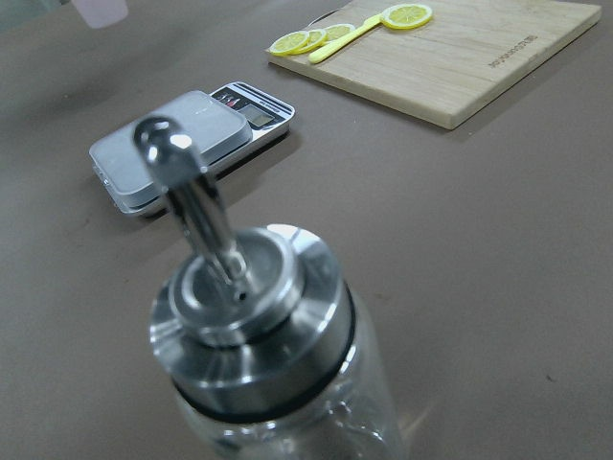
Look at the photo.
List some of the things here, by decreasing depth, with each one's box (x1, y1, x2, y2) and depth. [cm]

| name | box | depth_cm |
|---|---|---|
| lemon slice | [269, 31, 309, 56] | 59.0 |
| lemon slice | [325, 24, 355, 44] | 58.4 |
| lemon slice | [290, 29, 327, 55] | 57.9 |
| lemon slice | [380, 4, 433, 29] | 55.5 |
| yellow knife | [308, 13, 380, 64] | 54.1 |
| wooden cutting board | [268, 0, 601, 129] | 45.2 |
| digital pocket scale | [89, 81, 295, 216] | 44.8 |
| glass bottle | [134, 117, 405, 460] | 10.1 |

